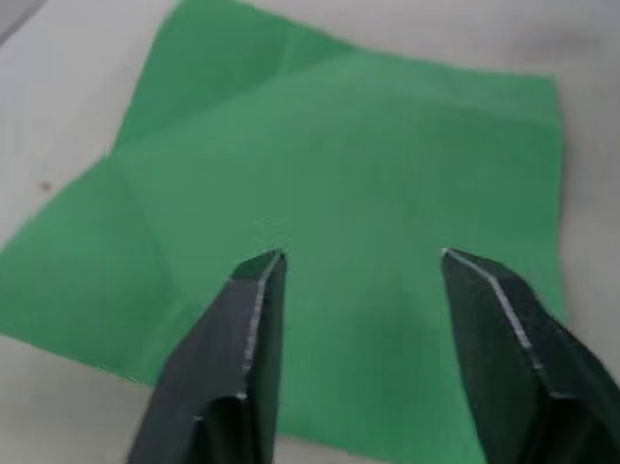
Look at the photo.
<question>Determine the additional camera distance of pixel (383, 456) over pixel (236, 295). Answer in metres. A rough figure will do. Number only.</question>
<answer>0.04</answer>
